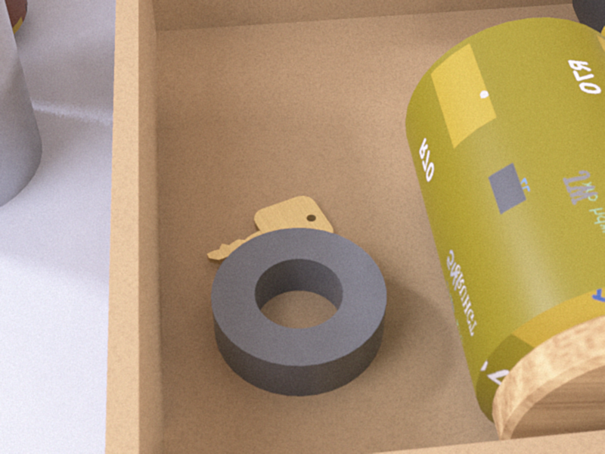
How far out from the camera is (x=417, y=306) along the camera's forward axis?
0.378m

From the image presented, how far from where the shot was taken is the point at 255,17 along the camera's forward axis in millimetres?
493

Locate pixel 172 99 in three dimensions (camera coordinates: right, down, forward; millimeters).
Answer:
(-60, -59, 458)

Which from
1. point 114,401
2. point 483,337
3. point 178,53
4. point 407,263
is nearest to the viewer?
point 114,401

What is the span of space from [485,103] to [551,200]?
0.170 ft

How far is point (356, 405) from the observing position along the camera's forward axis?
1.142ft

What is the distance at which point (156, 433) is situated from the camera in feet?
1.026

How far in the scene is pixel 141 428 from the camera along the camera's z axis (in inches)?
10.54

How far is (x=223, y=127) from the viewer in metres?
0.445

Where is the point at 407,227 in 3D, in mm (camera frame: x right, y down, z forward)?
(43, 0, 405)

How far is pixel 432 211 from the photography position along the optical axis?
0.350 m

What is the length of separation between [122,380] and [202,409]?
0.267 ft

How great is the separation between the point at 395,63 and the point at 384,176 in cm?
7.7

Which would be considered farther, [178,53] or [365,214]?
[178,53]

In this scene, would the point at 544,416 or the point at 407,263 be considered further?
the point at 407,263

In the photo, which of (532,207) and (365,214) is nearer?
(532,207)

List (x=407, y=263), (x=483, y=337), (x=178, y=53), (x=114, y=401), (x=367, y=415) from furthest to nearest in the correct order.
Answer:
(x=178, y=53) → (x=407, y=263) → (x=367, y=415) → (x=483, y=337) → (x=114, y=401)

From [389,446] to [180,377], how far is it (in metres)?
0.078

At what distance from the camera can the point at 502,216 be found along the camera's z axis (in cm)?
30.8

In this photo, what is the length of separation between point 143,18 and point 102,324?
0.127 metres

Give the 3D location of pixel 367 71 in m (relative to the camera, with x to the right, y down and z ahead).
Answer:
(0.031, -0.074, 0.472)

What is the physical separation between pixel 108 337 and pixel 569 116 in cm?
16.1

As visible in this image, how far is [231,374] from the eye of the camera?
0.357m
